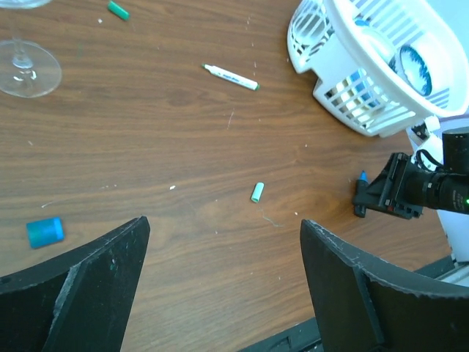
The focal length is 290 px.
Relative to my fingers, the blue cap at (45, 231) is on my left.
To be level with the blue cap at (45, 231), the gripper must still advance 3.1 inches.
